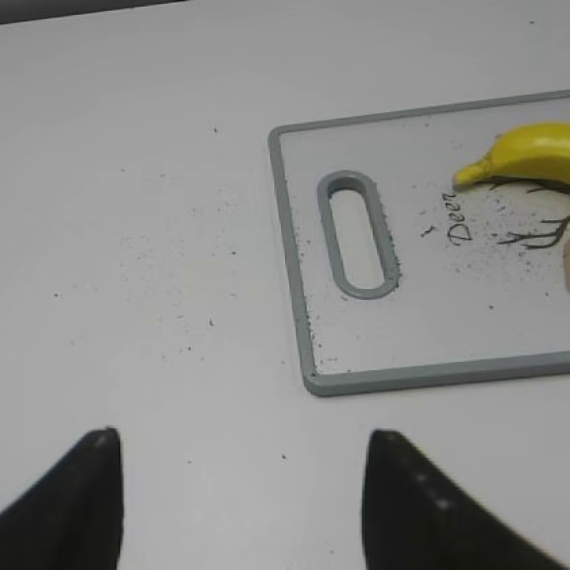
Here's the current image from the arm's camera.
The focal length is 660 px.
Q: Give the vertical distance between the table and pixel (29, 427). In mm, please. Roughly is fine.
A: It's 0 millimeters up.
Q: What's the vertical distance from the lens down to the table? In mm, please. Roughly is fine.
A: The camera is at 331 millimeters.
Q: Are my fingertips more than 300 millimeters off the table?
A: nope
